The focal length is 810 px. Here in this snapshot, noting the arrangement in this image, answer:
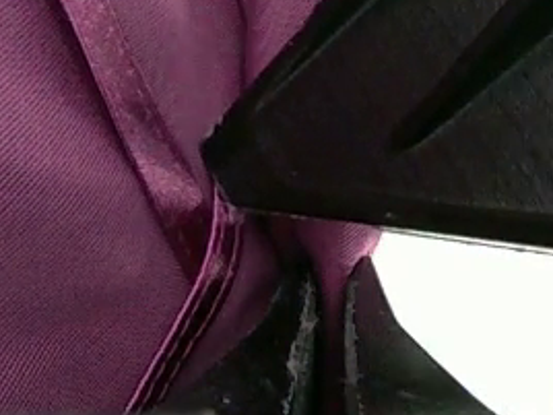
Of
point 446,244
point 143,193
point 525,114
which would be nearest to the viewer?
point 525,114

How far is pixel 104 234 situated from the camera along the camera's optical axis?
11.5cm

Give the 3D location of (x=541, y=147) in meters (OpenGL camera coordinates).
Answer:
(0.031, 0.007, -0.094)

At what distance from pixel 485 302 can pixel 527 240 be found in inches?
6.16

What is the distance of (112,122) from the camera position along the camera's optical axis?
0.114m

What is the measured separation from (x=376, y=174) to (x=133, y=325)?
0.043 meters

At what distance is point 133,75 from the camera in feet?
0.378

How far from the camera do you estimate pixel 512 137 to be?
3.79 inches

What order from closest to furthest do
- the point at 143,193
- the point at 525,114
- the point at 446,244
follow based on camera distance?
the point at 525,114 → the point at 143,193 → the point at 446,244

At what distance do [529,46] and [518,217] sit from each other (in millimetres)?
21

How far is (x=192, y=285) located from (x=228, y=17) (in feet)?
0.145

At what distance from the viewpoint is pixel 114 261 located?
0.117 metres

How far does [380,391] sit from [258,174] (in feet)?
0.143

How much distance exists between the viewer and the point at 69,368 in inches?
4.43

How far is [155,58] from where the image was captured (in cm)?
12.1

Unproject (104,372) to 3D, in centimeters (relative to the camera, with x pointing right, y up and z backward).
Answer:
(-2.4, -2.3, -11.8)

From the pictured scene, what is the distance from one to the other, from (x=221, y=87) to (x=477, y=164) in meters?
0.050

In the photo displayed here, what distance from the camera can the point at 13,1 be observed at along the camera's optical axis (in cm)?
10.0

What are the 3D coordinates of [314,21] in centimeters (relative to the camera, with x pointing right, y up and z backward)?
(0.6, 2.7, -11.5)

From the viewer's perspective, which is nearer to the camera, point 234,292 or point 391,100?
point 391,100

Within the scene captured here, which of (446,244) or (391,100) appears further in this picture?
(446,244)

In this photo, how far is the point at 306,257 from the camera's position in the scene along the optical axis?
0.138m

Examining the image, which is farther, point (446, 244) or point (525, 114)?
point (446, 244)
